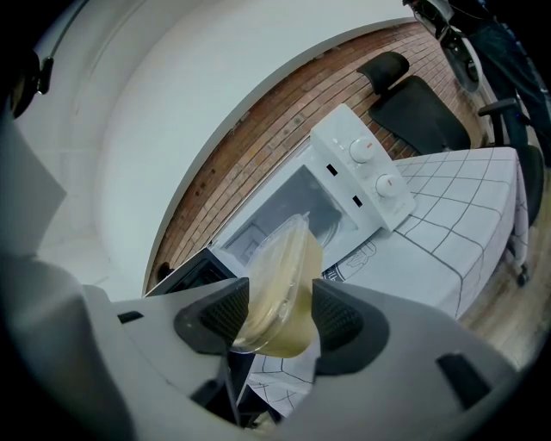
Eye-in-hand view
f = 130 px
Question: Say whether point (325, 152) is located less than 100 mm from the camera that shot this.
Answer: nope

Question: Estimate the distance that separates point (368, 242) and point (212, 281).
Answer: about 364 mm

Question: point (380, 164) or point (164, 163) nearer to camera
Answer: point (380, 164)

Question: Estimate how far from the lens point (380, 155) is.
Answer: about 173 mm

Question: depth of point (212, 281)
Answer: about 260 mm

Question: How far from the camera would you say point (359, 282) is?
Answer: about 206 mm

Question: What depth does the camera see point (368, 242) at?
Answer: about 256 mm

